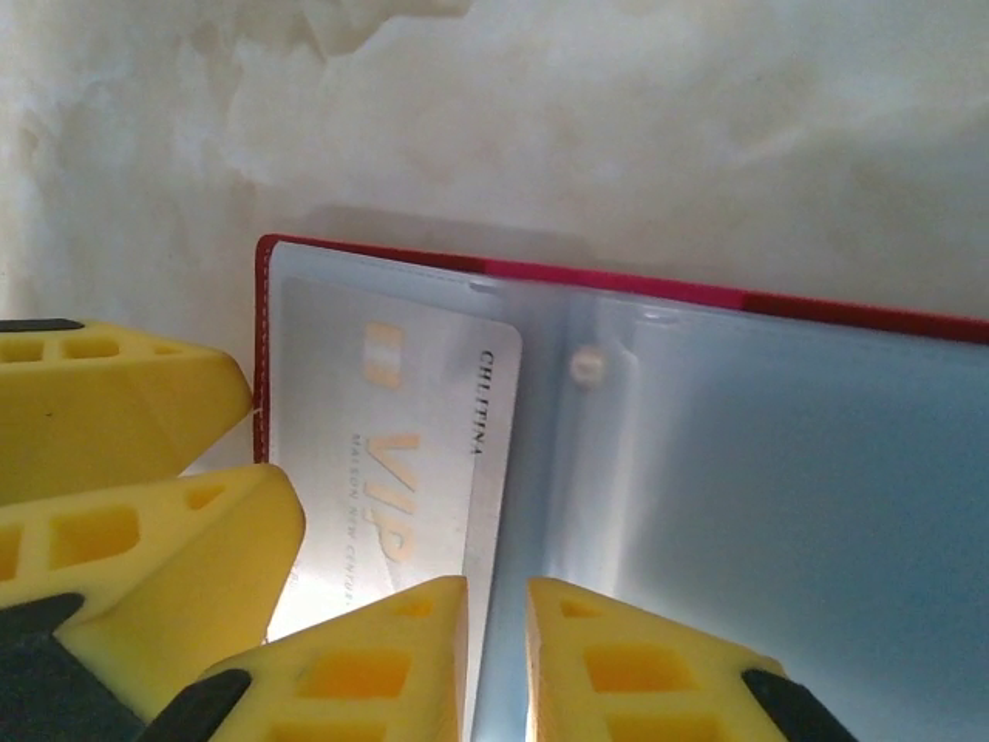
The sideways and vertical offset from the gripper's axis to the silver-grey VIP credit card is 19 millimetres left and 23 millimetres up.
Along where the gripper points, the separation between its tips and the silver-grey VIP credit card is 29 millimetres.
